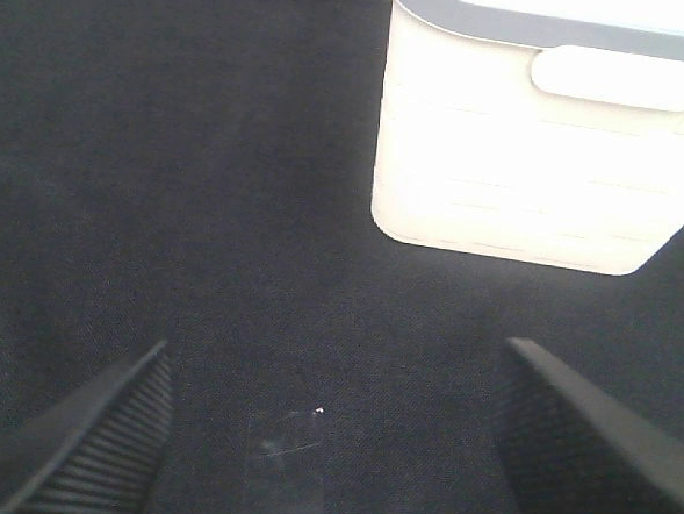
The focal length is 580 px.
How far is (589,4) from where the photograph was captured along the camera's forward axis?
0.29 m

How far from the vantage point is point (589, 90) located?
30.9 centimetres

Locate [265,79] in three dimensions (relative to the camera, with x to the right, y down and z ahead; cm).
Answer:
(-7.4, -17.1, 55.4)

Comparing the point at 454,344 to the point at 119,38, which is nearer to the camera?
the point at 454,344

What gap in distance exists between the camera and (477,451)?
0.37 m

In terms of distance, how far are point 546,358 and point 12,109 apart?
51.5 centimetres

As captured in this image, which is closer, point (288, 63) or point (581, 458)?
point (581, 458)

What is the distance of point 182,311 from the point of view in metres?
0.40

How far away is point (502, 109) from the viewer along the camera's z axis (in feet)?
1.09

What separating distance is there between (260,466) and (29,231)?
0.783 feet

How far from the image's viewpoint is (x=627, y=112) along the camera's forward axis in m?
0.32

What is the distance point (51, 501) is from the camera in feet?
0.24

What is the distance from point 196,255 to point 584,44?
0.28 metres

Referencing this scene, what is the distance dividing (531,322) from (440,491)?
0.14m

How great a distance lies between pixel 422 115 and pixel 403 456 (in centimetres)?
20.6

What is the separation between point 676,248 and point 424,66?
0.988 feet

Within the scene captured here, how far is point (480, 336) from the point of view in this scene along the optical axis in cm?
41.5

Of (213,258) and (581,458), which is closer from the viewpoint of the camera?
(581,458)

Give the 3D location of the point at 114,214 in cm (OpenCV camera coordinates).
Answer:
(-17.2, -3.2, 43.8)

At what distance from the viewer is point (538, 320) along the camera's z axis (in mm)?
429

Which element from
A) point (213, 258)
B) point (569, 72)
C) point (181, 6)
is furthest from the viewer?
point (181, 6)

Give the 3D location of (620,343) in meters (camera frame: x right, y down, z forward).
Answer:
(0.200, 0.062, 0.426)

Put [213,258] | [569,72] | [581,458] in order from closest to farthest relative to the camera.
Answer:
[581,458], [569,72], [213,258]
